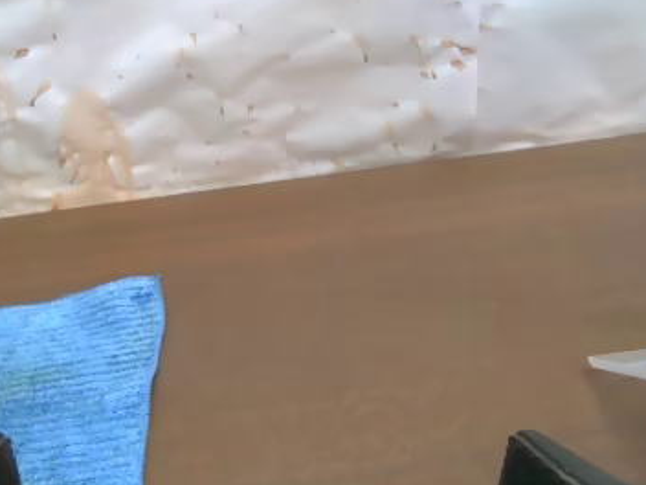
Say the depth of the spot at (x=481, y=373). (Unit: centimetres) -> ~35.3cm
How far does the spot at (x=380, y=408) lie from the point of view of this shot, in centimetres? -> ~33.1cm
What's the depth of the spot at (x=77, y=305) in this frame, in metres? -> ~0.417m
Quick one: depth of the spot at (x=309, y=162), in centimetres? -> ~61.0cm
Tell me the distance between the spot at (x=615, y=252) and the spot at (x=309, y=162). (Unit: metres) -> ~0.284m
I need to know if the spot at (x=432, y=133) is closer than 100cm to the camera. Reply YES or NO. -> YES
